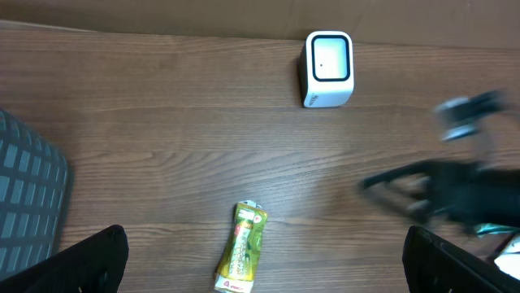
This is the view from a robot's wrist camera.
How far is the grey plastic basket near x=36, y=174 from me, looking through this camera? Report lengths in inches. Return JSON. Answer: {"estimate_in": 13.1}
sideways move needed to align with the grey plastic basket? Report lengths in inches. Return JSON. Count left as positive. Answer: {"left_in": 11.2}
